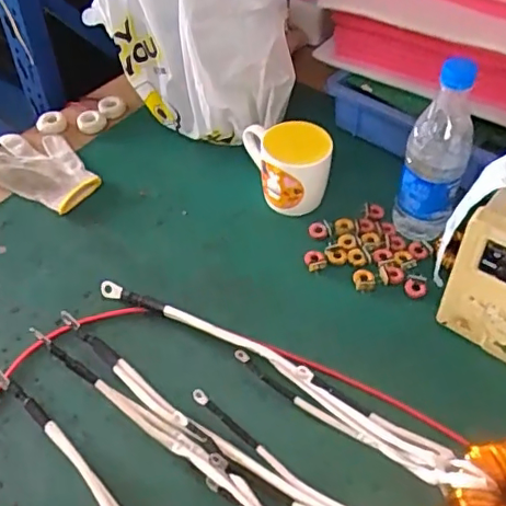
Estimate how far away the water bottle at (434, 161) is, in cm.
67.7
